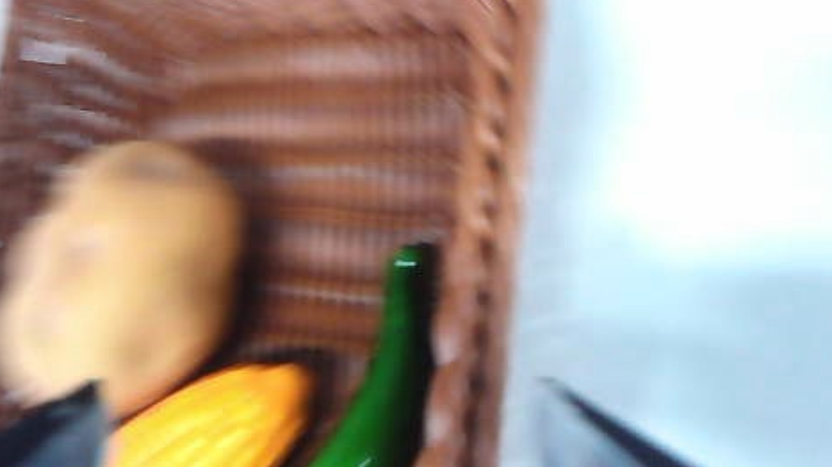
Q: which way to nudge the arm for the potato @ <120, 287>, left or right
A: Should be left.
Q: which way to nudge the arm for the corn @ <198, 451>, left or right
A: Should be left.
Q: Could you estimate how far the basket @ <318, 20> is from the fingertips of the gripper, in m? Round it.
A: I estimate 0.17 m.
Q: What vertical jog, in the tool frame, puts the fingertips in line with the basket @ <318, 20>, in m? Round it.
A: Move the gripper 0.04 m up.
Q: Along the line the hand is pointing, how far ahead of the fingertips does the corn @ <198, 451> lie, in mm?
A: 75 mm along the approach axis.
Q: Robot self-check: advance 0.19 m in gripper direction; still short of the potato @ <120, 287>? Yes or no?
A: No
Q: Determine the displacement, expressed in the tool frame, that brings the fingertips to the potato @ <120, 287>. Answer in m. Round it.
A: The gripper should go 0.06 m left, 0.02 m down and 0.09 m forward.
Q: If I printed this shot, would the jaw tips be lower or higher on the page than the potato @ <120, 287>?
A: In the shot, the jaw tips appear lower than the potato @ <120, 287>.
